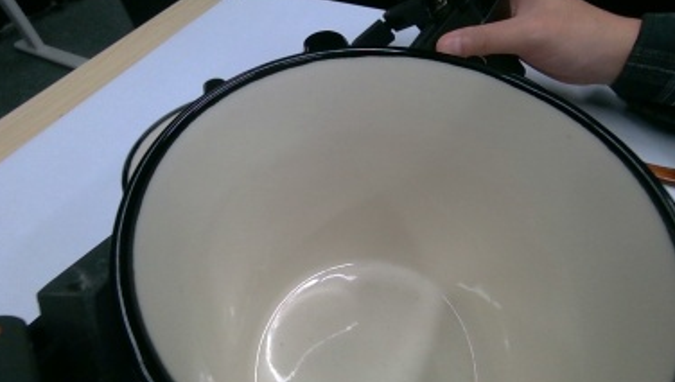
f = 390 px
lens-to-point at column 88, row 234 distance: 26 centimeters
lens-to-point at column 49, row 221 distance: 27 centimeters
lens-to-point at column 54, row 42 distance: 176 centimeters
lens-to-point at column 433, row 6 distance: 29 centimeters
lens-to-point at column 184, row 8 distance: 50 centimeters
